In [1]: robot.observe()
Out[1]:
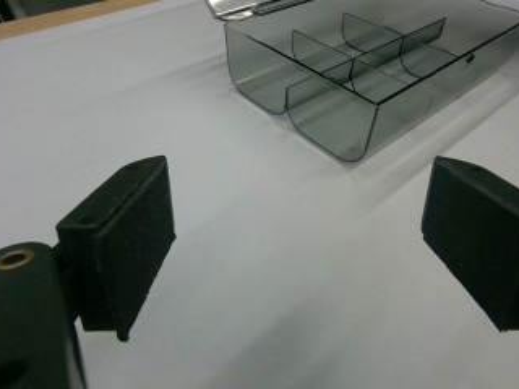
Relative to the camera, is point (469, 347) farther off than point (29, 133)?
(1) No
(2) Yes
(1) No
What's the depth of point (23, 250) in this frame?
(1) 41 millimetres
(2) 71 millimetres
(2) 71 millimetres
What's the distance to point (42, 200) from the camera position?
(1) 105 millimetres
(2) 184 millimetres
(2) 184 millimetres
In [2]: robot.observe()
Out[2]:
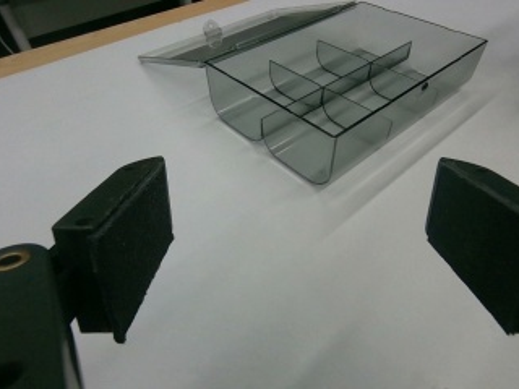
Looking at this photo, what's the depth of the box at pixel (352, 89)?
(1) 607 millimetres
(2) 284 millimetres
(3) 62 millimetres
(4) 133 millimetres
(2) 284 millimetres
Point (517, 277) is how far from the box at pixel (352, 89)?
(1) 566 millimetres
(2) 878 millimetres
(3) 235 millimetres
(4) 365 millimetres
(3) 235 millimetres
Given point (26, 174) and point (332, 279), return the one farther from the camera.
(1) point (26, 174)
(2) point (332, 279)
(1) point (26, 174)
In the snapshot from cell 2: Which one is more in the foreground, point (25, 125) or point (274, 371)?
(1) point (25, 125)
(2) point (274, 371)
(2) point (274, 371)
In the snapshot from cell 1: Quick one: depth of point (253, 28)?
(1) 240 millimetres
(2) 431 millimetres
(1) 240 millimetres
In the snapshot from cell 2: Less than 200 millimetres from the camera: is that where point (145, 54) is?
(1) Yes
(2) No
(2) No
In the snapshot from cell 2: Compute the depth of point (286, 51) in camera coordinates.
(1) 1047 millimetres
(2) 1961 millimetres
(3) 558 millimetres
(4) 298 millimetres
(4) 298 millimetres
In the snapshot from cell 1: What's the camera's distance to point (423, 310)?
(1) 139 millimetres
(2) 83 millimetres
(1) 139 millimetres
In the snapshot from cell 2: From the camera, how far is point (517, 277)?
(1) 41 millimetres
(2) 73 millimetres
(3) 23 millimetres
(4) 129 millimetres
(2) 73 millimetres
